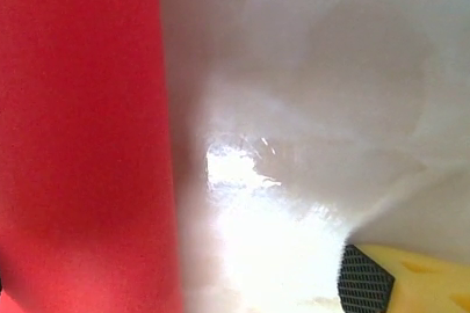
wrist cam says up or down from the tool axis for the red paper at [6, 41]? up
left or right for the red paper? left
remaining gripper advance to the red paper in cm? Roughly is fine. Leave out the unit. 1
